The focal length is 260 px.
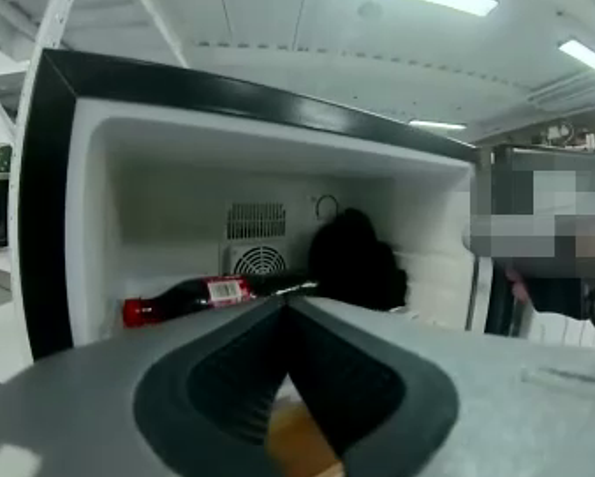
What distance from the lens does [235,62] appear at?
256.9cm

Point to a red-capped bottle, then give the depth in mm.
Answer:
(192, 298), 263 mm

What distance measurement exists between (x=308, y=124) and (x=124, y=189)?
9.01 inches

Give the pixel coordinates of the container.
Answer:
(307, 467)

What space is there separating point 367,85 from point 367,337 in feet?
13.200

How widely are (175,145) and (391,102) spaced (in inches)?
180.81

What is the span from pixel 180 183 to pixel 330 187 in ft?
0.760

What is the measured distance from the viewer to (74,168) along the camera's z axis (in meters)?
0.088

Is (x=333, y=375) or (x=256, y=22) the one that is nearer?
(x=333, y=375)

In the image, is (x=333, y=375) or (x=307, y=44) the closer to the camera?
(x=333, y=375)

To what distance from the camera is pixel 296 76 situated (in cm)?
311.4

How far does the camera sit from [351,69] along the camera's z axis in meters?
2.870

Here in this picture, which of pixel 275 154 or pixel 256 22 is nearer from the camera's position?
pixel 275 154

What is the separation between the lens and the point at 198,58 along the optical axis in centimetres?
251.6

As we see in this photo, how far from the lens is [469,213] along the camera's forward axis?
29.6cm

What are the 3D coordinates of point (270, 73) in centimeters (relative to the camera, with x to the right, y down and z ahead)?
(-34.8, -217.1, 302.5)

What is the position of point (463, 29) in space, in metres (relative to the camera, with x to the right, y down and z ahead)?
(1.739, -1.956, 1.871)

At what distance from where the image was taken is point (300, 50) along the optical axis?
8.224 ft

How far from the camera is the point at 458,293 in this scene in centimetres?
31.8
